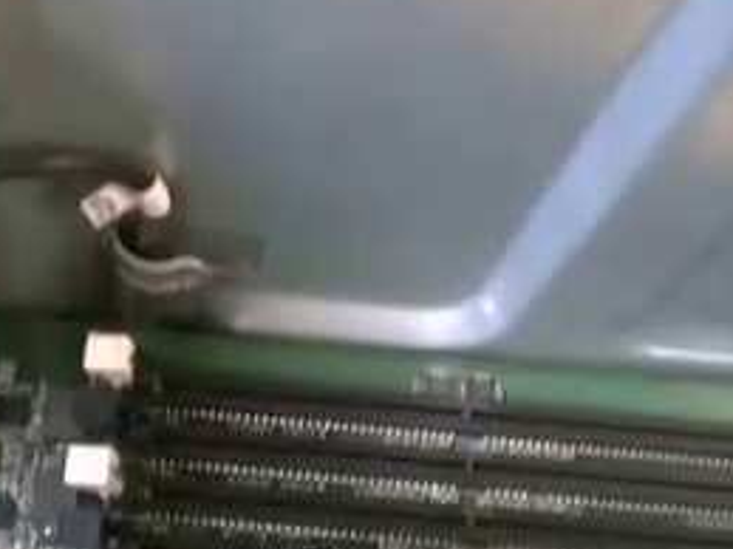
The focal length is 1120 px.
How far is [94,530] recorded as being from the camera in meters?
0.18

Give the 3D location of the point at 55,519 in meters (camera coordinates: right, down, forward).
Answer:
(-0.055, 0.043, 0.192)

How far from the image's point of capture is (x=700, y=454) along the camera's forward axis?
0.22m

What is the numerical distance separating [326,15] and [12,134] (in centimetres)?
5.2

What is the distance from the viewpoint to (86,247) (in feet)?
0.62

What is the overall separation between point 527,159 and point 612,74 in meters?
0.02

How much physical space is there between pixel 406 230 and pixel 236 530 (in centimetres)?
6.1

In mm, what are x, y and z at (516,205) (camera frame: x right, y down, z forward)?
(23, -11, 183)

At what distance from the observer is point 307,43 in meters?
0.15

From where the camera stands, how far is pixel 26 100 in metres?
0.15

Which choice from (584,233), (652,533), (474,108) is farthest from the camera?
(652,533)

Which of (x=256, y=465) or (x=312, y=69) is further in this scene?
(x=256, y=465)

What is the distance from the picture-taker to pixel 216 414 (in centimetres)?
20.8

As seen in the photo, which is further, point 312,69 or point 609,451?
point 609,451

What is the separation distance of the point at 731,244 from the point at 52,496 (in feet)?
0.40

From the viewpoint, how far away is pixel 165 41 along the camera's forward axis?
14.4cm

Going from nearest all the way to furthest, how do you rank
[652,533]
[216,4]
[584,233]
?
[216,4] → [584,233] → [652,533]

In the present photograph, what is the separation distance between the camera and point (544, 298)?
0.21 metres

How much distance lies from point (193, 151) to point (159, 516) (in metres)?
0.07

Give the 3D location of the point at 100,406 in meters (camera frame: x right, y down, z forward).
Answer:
(-0.046, 0.023, 0.187)

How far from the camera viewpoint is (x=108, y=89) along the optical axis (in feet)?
0.50

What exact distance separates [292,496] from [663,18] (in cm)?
10.7

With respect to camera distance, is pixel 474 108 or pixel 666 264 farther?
pixel 666 264
